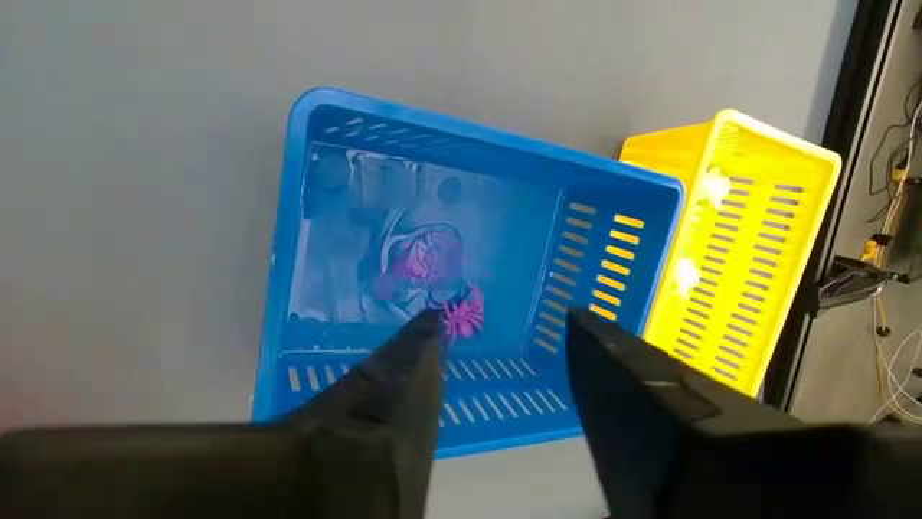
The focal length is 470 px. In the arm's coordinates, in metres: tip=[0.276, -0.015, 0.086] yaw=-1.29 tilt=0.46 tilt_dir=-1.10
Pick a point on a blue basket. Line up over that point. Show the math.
Blue basket: pixel (431, 260)
Going straight down, the gripper lands at: (382, 245)
Gap right in the image ≈ 0.021 m
Gap up in the image ≈ -0.009 m
Image right, in the arm's axes = (cos(yaw), sin(yaw)) = (cos(-1.29), sin(-1.29)) = (0.277, -0.961)
Image up, in the arm's axes = (-sin(yaw), cos(yaw)) = (0.961, 0.277)
Move = gap right * image right + gap up * image up = 0.021 * (0.277, -0.961) + (-0.009) * (0.961, 0.277) = (-0.003, -0.023) m
Goal = tip + move = (0.276, -0.015) + (-0.003, -0.023) = (0.273, -0.038) m
Distance to move = sqrt((-0.003)^2 + (-0.023)^2) = 0.023 m
Lined up to begin with (within 0.02 m)? 0.023 >= 0.02, so no
